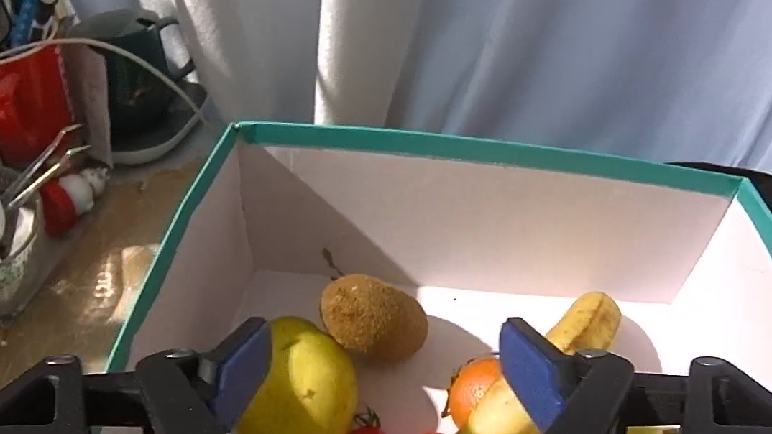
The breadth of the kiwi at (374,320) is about 34 millimetres.
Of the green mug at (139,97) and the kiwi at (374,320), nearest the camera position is the kiwi.
